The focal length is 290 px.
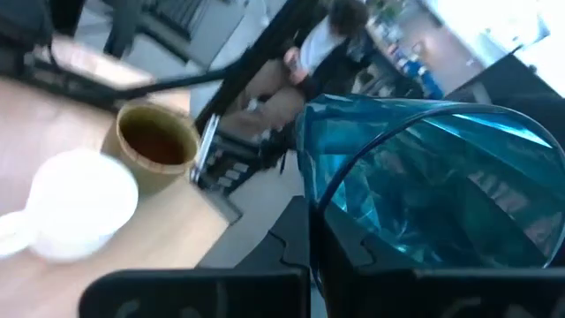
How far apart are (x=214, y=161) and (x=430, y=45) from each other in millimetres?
4498

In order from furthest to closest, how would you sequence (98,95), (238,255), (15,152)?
(238,255) → (98,95) → (15,152)

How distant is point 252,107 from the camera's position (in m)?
1.81

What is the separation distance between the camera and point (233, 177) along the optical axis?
86.5cm

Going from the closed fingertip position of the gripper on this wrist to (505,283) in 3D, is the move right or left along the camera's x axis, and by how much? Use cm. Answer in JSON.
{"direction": "right", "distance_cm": 1.7}

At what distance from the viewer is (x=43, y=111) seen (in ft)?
1.71

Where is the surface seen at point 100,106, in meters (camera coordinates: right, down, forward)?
(-0.386, -0.116, 0.593)

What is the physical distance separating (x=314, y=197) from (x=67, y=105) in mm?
647

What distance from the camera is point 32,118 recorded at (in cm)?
50.2

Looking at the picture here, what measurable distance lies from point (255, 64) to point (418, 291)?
594 mm

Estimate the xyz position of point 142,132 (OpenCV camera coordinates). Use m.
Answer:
(-0.189, -0.038, 0.378)

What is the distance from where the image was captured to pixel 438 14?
4255 millimetres

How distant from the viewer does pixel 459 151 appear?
0.13 m

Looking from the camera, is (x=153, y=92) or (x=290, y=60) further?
(x=290, y=60)

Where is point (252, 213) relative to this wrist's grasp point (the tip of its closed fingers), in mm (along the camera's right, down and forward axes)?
(-218, 319, 1769)

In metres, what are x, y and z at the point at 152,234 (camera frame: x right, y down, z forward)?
(-0.179, 0.098, 0.384)

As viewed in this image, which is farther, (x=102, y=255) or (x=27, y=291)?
(x=102, y=255)

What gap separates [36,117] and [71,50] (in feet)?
0.69

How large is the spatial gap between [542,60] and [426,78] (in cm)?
165.7

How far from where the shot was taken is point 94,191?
27.5 cm

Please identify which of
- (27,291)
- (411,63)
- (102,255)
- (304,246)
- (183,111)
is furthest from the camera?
(411,63)

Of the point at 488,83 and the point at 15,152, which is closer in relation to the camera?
the point at 15,152

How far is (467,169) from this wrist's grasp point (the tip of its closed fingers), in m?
0.08

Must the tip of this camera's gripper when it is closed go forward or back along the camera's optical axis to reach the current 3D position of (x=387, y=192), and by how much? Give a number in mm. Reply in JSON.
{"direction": "forward", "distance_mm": 27}

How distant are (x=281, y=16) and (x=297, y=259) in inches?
21.71

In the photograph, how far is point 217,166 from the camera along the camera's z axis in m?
0.83

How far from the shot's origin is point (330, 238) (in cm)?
7.6
